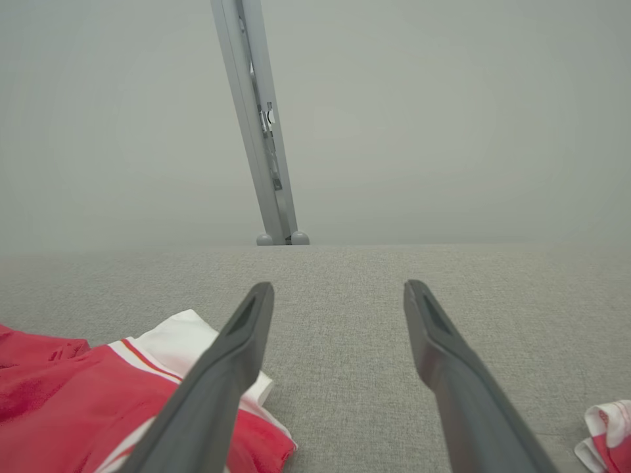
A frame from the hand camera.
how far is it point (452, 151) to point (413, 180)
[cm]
approximately 8.5 cm
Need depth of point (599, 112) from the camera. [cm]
approximately 49.7 cm
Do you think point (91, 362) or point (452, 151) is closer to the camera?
point (91, 362)
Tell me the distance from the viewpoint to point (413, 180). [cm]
approximately 61.7 cm
